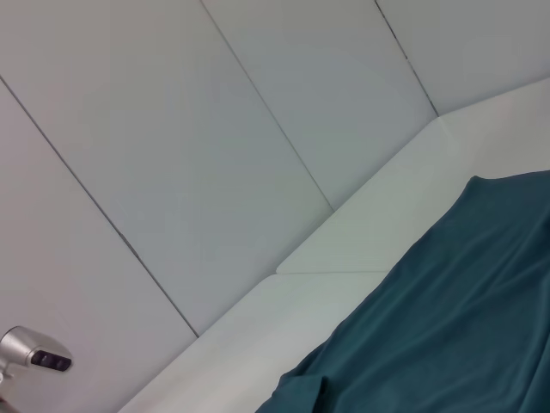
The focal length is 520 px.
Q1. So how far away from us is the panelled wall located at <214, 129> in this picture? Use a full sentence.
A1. The panelled wall located at <214, 129> sits 37.9in from the camera.

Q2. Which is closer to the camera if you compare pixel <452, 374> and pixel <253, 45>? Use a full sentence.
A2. Looking at pixel <452, 374> and pixel <253, 45>, what sits nearer the lens is pixel <452, 374>.

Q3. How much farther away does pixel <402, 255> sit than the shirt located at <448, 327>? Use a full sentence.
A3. Measured from the camera, pixel <402, 255> sits behind the shirt located at <448, 327> by 8.2in.

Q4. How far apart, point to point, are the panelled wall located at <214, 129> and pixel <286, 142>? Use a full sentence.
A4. The real-world distance between the panelled wall located at <214, 129> and pixel <286, 142> is approximately 6.1in.

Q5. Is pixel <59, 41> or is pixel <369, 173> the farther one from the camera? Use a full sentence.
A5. Comparing pixel <369, 173> and pixel <59, 41>, the more distant object is pixel <369, 173>.

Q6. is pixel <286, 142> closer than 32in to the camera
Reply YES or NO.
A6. NO

